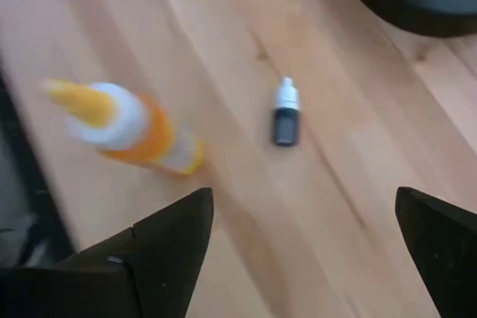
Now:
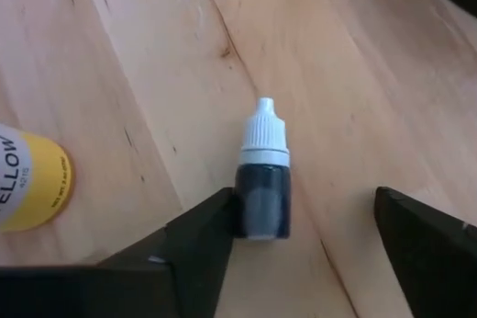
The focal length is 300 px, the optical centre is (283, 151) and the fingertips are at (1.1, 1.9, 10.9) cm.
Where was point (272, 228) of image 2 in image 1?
[289, 137]
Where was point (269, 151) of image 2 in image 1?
[289, 102]
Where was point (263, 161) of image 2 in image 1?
[285, 106]
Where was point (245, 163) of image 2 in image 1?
[275, 108]
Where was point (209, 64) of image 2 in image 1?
[253, 64]
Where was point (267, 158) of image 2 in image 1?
[287, 105]
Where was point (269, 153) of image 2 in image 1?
[288, 103]
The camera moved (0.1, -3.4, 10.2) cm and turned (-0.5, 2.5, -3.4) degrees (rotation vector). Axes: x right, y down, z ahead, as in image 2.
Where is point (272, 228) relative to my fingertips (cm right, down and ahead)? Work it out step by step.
Match in image 1: (289, 137)
Lens distortion: small
With the camera's turn undone = (289, 137) rotated by (0.5, -2.5, 3.4) degrees = (277, 134)
Parallax in y = 134 - 228 = -94 px
Pixels from centre = 134 - 151 = -17 px
Depth = (focal length * move down - pixels from centre * move ahead) / parallax = (300 * (-3.4) - (-17) * 10.2) / (-94) = (-1020 - (-173.4)) / (-94) = -846.6 / (-94) = 9.0 cm
Right of the camera = (x - centre x) * depth / focal length = (272 - 283) * 9.0 / 300 = -0.3 cm
Down from the camera = (y - centre y) * depth / focal length = (228 - 151) * 9.0 / 300 = 2.3 cm
From the fingertips = (right, down, depth) - fingertips = (-0.3, 2.3, 9.0) - (1.1, 1.9, 10.9) = (-1.4, 0.4, -1.9) cm
Between the fingers? yes
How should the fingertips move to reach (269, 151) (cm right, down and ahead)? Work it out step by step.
Match in image 1: (289, 102)
Lens distortion: small
With the camera's turn undone = (289, 102) rotated by (0.5, -2.5, 3.4) degrees = (279, 99)
Parallax in y = 99 - 151 = -52 px
Pixels from centre = 99 - 151 = -52 px
Depth = (focal length * move down - pixels from centre * move ahead) / parallax = (300 * (-3.4) - (-52) * 10.2) / (-52) = (-1020 - (-530.4)) / (-52) = -489.6 / (-52) = 9.4 cm
Right of the camera = (x - centre x) * depth / focal length = (269 - 283) * 9.4 / 300 = -0.4 cm
Down from the camera = (y - centre y) * depth / focal length = (151 - 151) * 9.4 / 300 = 0.0 cm
From the fingertips = (right, down, depth) - fingertips = (-0.4, 0.0, 9.4) - (1.1, 1.9, 10.9) = (-1.5, -1.9, -1.5) cm
Between the fingers? no
